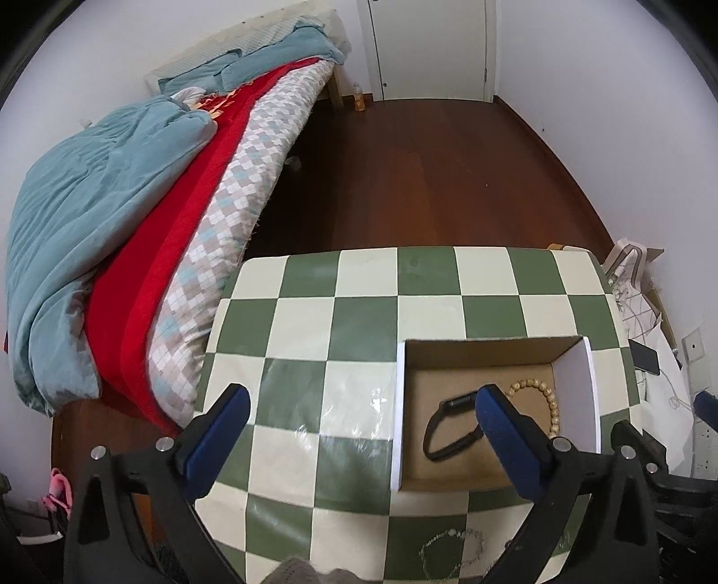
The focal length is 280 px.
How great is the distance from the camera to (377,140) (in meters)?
1.340

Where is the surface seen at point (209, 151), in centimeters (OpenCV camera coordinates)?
(-38.8, -39.4, 54.7)

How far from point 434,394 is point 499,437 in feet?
0.612

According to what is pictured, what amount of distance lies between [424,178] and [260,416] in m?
1.161

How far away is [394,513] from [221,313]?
12.90 inches

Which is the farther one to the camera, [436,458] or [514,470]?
[436,458]

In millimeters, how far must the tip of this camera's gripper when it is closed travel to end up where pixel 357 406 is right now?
155

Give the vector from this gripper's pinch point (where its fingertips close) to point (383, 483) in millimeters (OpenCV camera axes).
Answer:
(22, 138, 96)

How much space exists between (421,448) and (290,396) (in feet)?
0.488

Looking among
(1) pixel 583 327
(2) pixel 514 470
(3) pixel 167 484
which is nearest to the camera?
(3) pixel 167 484

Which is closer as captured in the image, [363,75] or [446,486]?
[446,486]

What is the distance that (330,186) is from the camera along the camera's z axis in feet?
3.836

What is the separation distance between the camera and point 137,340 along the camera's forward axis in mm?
295

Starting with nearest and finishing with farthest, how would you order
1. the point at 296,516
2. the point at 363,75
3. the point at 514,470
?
the point at 514,470
the point at 296,516
the point at 363,75

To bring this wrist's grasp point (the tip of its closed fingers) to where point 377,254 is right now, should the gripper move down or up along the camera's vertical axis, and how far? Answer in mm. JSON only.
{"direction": "up", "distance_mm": 102}

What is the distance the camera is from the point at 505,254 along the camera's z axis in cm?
33.2

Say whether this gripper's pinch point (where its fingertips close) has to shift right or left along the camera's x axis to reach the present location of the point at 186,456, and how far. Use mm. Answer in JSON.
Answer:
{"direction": "left", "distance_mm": 51}

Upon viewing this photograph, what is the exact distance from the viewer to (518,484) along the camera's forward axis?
6.3cm

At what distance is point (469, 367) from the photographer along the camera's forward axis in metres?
0.263

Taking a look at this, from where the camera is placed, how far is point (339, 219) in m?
1.049

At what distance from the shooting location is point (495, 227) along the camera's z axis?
93.0 cm

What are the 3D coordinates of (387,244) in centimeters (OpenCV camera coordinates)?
(9.3, -21.4, 95.2)

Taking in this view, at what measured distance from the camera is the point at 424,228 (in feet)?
3.171

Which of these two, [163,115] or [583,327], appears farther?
[163,115]

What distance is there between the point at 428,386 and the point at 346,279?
165mm

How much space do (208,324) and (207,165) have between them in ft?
1.288

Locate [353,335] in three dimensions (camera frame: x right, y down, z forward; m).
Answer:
(-0.008, 0.034, 0.309)
